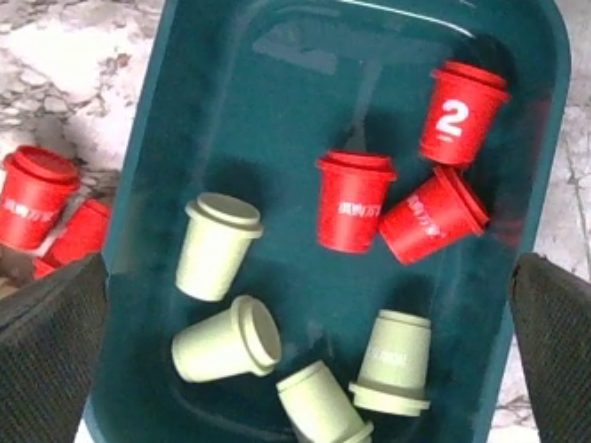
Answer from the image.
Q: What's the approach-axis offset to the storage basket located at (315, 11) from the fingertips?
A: Around 20cm to go.
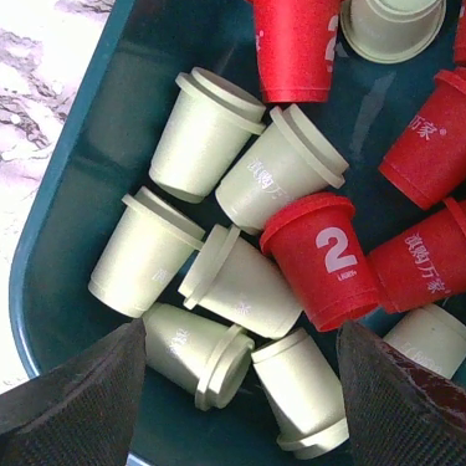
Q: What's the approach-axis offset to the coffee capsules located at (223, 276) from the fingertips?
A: Around 3cm to go.
